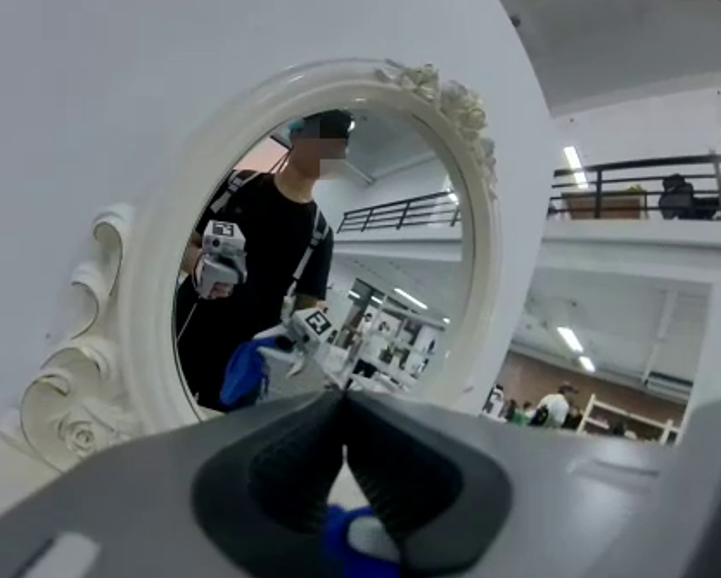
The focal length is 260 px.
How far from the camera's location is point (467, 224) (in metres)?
0.47

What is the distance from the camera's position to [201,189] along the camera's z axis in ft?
0.70

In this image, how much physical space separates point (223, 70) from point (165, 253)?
0.670ft

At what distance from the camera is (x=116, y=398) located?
0.20m

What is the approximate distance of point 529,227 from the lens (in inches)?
24.66

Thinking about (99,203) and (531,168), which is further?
(531,168)

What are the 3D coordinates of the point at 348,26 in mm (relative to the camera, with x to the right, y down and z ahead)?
(-9, -359, 258)

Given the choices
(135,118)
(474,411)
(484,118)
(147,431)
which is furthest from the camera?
(474,411)

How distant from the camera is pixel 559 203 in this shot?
2.65 meters

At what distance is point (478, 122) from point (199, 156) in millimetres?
411

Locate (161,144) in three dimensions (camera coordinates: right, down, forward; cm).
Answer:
(-19.3, -13.8, 19.0)

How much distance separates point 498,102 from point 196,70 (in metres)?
0.61

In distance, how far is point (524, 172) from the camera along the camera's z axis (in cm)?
57.9

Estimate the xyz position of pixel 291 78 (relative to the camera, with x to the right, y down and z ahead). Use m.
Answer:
(-0.073, -0.231, 0.228)

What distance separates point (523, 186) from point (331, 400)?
2.296ft

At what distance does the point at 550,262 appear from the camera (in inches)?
90.97

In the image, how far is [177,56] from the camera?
0.564 feet

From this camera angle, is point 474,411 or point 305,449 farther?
point 474,411

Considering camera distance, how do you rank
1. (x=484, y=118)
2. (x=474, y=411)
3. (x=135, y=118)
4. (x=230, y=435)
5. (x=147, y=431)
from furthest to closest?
1. (x=474, y=411)
2. (x=484, y=118)
3. (x=147, y=431)
4. (x=135, y=118)
5. (x=230, y=435)

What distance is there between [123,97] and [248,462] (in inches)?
12.74

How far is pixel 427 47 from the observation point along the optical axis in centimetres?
34.1

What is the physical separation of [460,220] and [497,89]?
1.156 feet

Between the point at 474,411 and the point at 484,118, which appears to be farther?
the point at 474,411
